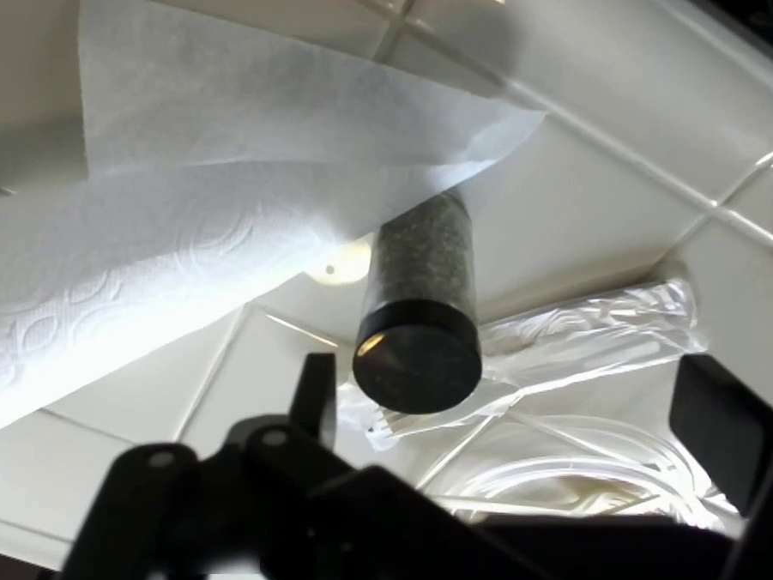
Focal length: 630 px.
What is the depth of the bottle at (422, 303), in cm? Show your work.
True span ≈ 3.9 cm
Edge pixels: (364, 308), (474, 299)
Span in the image = √((474 - 364)² + (308 - 299)²) = 110 px
Depth = focal length × true span / span in the image = 630 × 3.9 / 110 = 22.3 cm
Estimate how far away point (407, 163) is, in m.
0.23
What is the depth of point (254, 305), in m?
0.32
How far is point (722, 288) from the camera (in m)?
0.29
